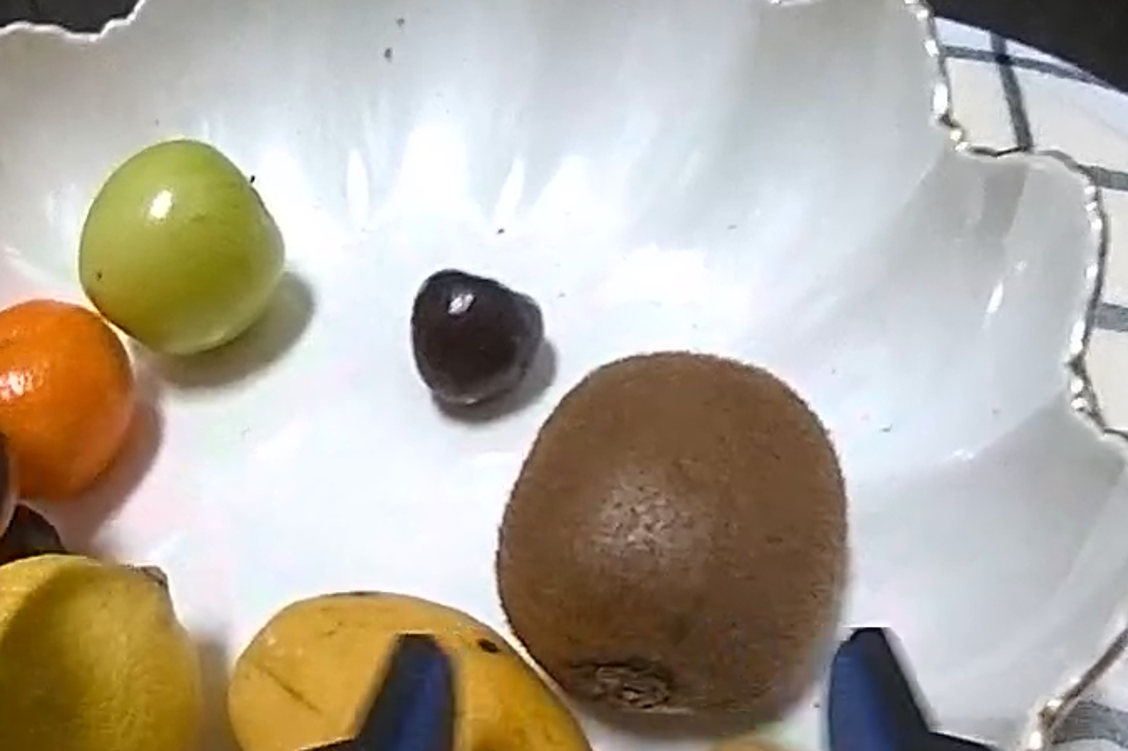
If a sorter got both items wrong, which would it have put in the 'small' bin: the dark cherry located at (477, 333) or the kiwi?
The kiwi
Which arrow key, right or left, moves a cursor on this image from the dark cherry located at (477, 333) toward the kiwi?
Right
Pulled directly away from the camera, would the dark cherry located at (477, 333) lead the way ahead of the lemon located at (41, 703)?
Yes
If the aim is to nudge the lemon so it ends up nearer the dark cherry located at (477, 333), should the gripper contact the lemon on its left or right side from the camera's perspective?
Left
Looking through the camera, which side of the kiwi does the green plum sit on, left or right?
Left
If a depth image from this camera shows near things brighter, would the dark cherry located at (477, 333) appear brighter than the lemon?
No
